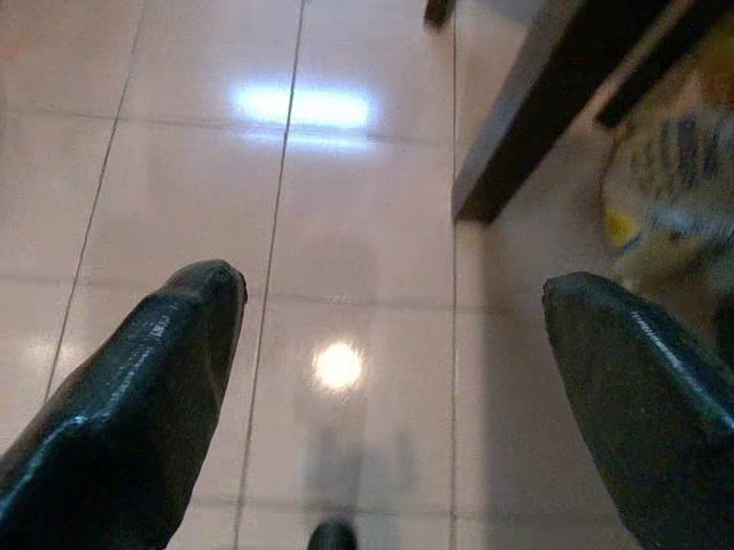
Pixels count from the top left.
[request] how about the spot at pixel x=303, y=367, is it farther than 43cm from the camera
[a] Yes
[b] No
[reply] a
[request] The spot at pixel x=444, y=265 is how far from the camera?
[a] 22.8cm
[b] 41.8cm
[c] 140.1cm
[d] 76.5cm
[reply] d
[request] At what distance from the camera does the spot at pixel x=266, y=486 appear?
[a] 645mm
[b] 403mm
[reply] a
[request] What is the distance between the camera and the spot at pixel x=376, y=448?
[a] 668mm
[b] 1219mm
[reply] a
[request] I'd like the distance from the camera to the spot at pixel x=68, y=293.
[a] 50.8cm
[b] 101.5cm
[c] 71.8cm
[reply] c
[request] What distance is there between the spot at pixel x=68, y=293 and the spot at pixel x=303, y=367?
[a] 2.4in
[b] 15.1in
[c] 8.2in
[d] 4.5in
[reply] b
